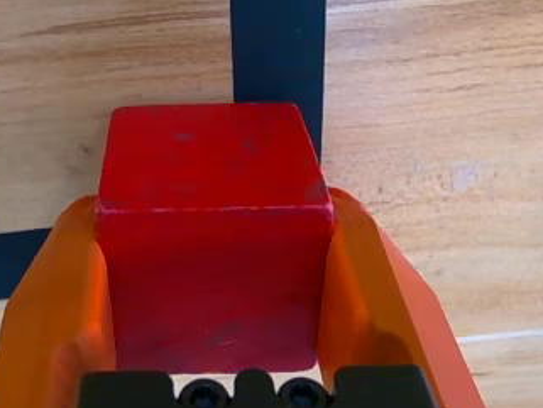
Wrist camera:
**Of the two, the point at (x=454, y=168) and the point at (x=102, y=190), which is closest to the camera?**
The point at (x=102, y=190)

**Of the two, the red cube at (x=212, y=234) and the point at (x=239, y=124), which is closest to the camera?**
The red cube at (x=212, y=234)

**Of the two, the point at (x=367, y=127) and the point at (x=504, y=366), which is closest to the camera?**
The point at (x=367, y=127)

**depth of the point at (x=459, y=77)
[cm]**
Around 15.4 centimetres

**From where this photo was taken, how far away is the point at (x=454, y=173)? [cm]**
Around 16.6 centimetres

